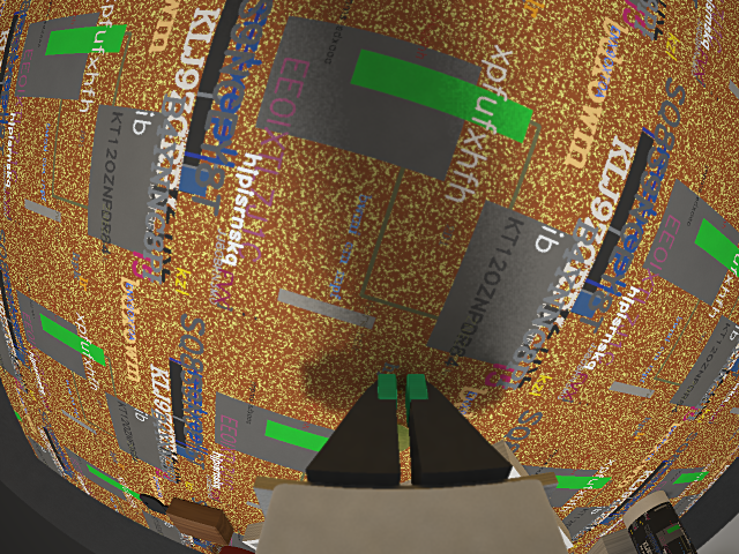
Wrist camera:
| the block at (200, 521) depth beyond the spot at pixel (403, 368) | 0.050m |
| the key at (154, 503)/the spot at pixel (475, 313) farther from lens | the key at (154, 503) |
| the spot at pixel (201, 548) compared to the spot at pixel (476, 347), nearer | the spot at pixel (476, 347) |
